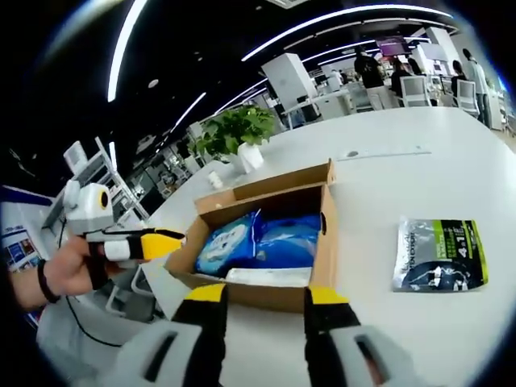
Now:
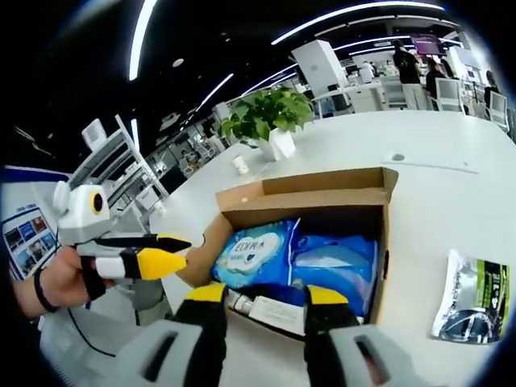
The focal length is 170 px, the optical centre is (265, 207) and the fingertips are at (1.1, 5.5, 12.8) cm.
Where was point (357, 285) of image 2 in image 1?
[307, 248]
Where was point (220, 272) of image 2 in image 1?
[201, 264]
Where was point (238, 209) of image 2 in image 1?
[212, 210]
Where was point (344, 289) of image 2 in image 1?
[299, 253]
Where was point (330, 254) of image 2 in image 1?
[286, 231]
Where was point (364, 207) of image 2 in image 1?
[308, 190]
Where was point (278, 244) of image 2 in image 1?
[245, 230]
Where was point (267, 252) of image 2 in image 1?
[237, 238]
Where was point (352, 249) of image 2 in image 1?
[303, 224]
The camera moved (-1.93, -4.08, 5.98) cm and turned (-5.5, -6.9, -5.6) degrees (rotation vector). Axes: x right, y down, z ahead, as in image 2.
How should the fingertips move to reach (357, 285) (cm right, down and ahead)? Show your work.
Match in image 1: (307, 248)
Lens distortion: too large to triangulate
Depth ≈ 13.9 cm
Right of the camera ≈ 9.2 cm
Down from the camera ≈ 7.9 cm
Offset = (right, down, depth) - fingertips = (9.2, 7.9, 13.9) - (1.1, 5.5, 12.8) = (8.1, 2.4, 1.1) cm
Between the fingers? no
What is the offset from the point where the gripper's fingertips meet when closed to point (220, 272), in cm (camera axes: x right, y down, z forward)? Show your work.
Match in image 1: (201, 264)
Lens distortion: small
Without the rotation = (201, 264) rotated by (5.5, 6.9, 5.6) degrees = (221, 240)
Shift in y = 240 - 272 = -32 px
Pixels from centre = 240 - 207 = 33 px
Depth = (focal length * move down - pixels from centre * move ahead) / shift = (170 * (-4.08) - 33 * 5.98) / (-32) = (-693.6 - 197.34) / (-32) = -890.94 / (-32) = 27.8 cm
Right of the camera ≈ -7.9 cm
Down from the camera ≈ 11.6 cm
Offset = (right, down, depth) - fingertips = (-7.9, 11.6, 27.8) - (1.1, 5.5, 12.8) = (-9.0, 6.1, 15.0) cm
Between the fingers? no
